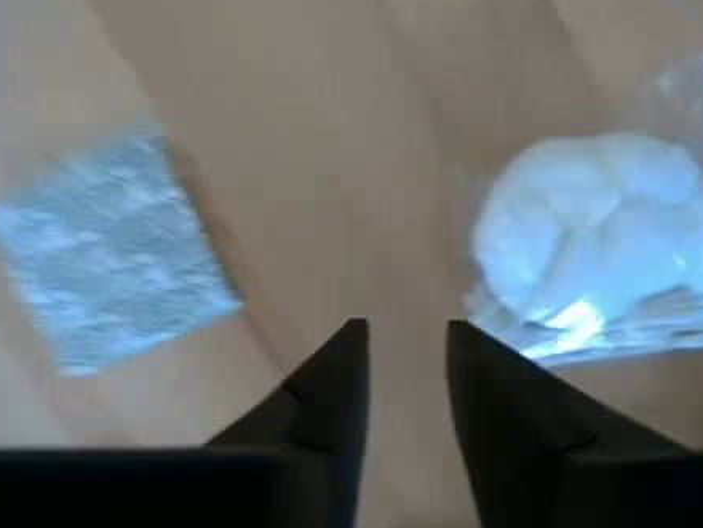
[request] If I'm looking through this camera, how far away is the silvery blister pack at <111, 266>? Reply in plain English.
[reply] Looks like 21.4cm.
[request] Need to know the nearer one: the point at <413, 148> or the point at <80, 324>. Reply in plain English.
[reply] That would be the point at <413, 148>.
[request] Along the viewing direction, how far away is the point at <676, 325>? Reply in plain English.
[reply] Looks like 17.8cm.
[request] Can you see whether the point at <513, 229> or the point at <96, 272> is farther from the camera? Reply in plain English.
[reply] The point at <96, 272> lies farther out.
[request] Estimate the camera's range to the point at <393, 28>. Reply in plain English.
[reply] Approximately 17.7cm.
